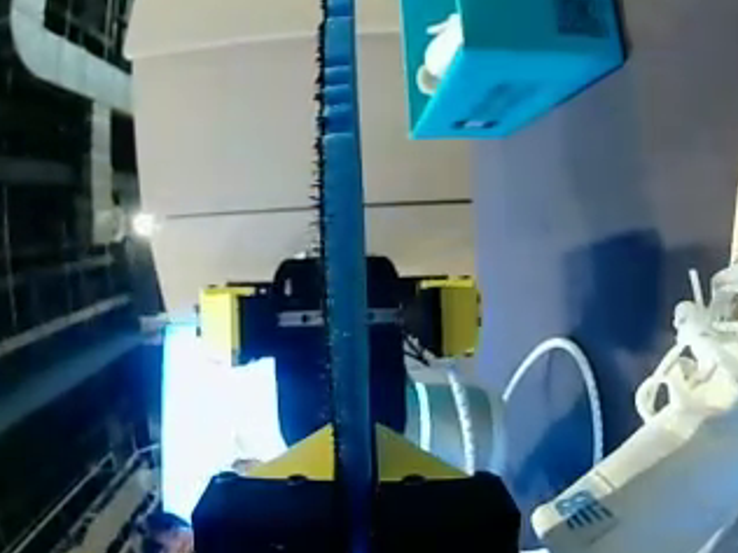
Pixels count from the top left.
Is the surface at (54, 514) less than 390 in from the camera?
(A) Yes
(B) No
(A)
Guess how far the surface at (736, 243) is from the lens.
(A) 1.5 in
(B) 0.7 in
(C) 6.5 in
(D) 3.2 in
(C)
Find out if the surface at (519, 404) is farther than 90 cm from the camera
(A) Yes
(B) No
(B)
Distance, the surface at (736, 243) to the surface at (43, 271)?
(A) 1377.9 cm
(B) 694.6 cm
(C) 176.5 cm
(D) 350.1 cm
(B)
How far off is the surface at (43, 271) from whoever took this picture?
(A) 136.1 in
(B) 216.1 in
(B)
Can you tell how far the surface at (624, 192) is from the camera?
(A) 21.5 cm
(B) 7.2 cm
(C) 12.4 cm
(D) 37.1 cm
(D)
